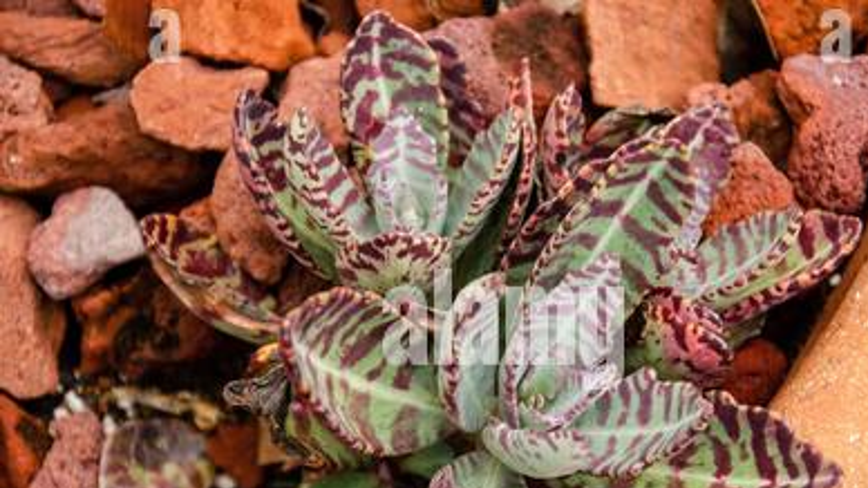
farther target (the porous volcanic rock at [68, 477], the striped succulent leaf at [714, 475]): The porous volcanic rock
